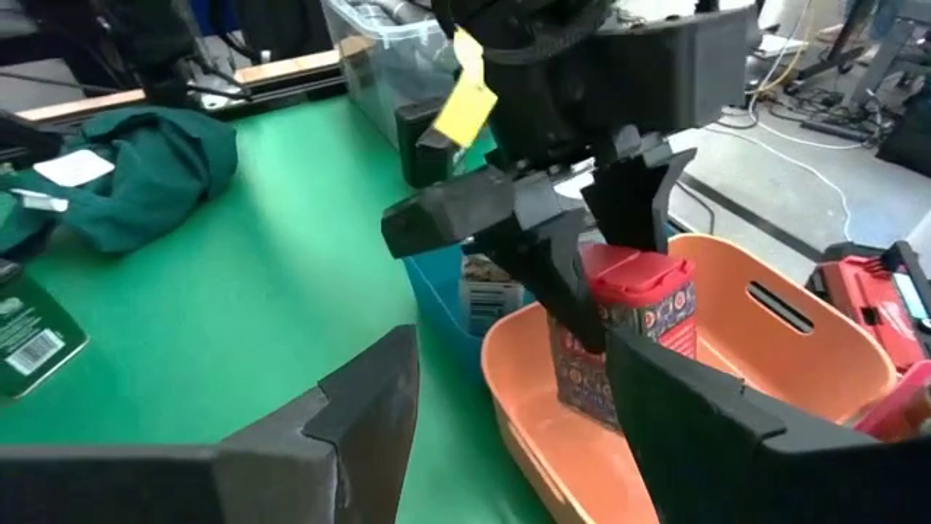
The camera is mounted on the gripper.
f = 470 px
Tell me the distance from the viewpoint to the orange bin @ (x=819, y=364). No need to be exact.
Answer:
0.29 m
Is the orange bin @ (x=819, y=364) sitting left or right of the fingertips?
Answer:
right
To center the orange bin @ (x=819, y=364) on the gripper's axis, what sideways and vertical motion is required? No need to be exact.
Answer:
0.20 m to the right and 0.10 m down
